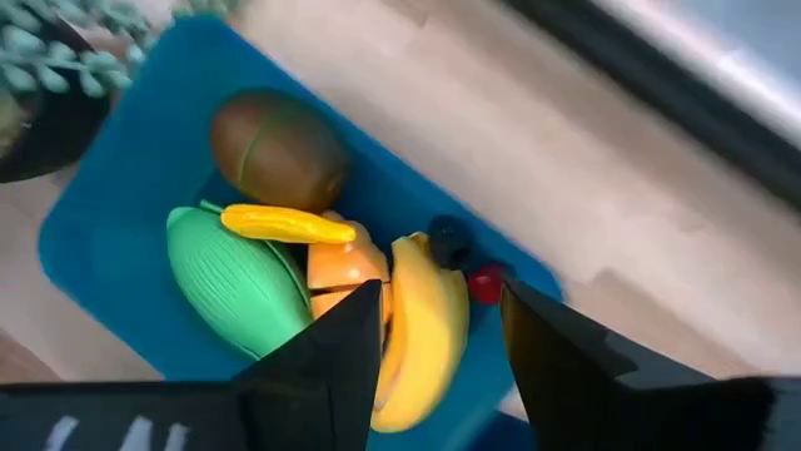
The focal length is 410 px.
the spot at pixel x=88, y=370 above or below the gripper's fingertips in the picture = below
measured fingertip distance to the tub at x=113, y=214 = 7 inches
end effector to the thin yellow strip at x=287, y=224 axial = 3 inches
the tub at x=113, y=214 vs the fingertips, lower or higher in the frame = higher
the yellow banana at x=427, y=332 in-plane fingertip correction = 0 inches left; 2 inches down
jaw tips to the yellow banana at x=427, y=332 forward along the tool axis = 2 inches
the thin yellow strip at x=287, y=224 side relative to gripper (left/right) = left
